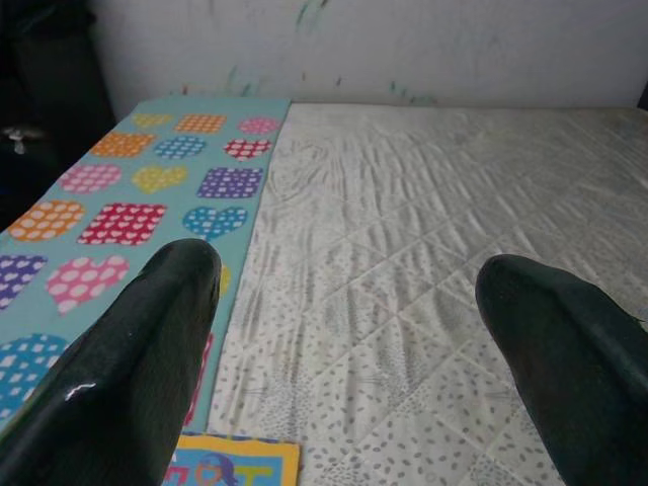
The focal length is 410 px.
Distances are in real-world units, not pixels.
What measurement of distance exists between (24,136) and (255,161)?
679 millimetres

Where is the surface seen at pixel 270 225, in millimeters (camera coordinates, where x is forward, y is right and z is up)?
(800, -105, 38)

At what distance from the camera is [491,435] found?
1.519 ft

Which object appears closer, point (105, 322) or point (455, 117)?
point (105, 322)

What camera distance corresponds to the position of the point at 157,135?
112.9cm

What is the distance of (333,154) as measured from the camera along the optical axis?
105.9cm

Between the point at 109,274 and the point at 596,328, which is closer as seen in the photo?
the point at 596,328

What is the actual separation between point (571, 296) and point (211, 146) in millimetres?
1098

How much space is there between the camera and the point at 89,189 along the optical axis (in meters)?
0.902

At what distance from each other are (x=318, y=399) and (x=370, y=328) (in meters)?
0.134

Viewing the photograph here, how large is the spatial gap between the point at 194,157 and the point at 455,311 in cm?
74.1

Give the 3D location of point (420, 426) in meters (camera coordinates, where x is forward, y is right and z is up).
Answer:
(0.472, 0.110, -0.209)

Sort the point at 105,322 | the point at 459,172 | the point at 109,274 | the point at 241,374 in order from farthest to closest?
1. the point at 459,172
2. the point at 109,274
3. the point at 241,374
4. the point at 105,322

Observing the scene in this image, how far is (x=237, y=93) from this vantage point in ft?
4.606

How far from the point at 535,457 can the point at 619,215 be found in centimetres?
63.9

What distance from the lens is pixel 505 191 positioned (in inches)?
36.09

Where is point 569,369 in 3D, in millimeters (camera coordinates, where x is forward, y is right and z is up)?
(71, 43, -21)

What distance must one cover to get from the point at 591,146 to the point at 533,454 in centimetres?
100.9

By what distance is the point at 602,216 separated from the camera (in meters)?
0.850

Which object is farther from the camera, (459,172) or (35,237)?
(459,172)

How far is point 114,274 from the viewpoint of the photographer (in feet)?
2.261

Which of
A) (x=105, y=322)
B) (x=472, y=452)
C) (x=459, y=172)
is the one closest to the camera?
(x=105, y=322)

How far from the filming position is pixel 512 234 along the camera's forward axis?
783 mm
